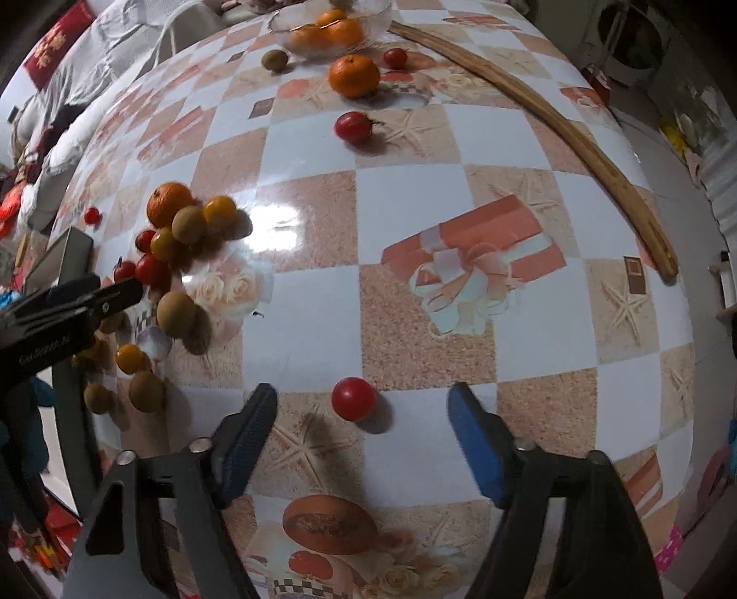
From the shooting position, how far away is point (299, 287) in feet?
0.480

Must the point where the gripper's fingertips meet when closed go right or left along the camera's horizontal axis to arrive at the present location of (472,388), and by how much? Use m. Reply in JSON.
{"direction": "right", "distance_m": 0.052}

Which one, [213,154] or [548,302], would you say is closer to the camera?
[548,302]

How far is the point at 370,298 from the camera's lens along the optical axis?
0.140 metres

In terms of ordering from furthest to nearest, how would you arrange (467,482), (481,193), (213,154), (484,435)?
(213,154), (481,193), (467,482), (484,435)

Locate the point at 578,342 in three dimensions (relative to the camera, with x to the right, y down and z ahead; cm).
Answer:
(11.8, 1.5, 12.0)

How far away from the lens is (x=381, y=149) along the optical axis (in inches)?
6.14

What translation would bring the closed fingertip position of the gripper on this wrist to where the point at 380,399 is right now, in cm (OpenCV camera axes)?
(0.8, 0.4, 0.2)

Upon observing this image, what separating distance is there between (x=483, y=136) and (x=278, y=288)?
0.539 feet

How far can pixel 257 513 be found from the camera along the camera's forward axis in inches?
4.99

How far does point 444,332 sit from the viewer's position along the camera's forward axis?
0.434 ft

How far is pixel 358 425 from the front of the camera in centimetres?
13.0

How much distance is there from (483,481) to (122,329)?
0.812ft

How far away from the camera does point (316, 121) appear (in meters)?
0.169

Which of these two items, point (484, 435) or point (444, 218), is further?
point (444, 218)

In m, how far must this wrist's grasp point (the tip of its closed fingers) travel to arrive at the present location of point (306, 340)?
0.039

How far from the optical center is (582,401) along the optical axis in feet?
0.374

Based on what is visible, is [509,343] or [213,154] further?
[213,154]

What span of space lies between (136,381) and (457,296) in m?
0.192

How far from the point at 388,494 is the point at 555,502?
0.099 meters

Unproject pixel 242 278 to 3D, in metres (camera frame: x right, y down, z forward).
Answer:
(-0.069, -0.021, 0.153)

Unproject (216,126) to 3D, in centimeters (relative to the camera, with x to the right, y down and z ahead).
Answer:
(-13.0, -16.8, 18.7)

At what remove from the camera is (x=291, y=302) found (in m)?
0.145

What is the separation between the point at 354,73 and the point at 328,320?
17.1cm

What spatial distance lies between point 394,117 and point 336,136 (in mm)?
44

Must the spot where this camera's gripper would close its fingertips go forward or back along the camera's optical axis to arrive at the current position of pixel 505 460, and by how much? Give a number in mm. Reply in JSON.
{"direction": "back", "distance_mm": 64}

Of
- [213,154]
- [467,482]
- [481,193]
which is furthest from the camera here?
[213,154]
